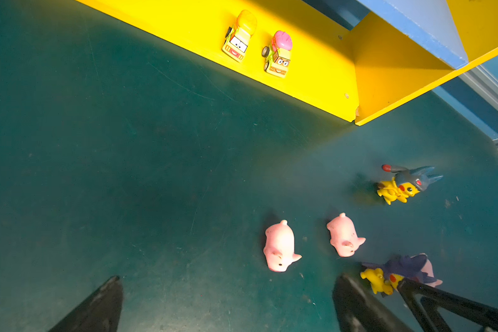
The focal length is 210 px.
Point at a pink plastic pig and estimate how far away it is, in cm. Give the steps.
Location: (279, 248)
Opposite edges: (263, 252), (293, 242)
Size in pixels = sqrt((293 - 263)**2 + (252 - 242)**2) = 32 px
Actual size ~ 3.3 cm
Distance = focal length * actual size / size in pixels = 210 * 3.3 / 32 = 21.7 cm
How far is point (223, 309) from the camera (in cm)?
19.9
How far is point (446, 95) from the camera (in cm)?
52.7
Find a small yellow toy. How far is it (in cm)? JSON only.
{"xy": [373, 274], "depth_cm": 26.1}
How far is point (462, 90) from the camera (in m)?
0.518
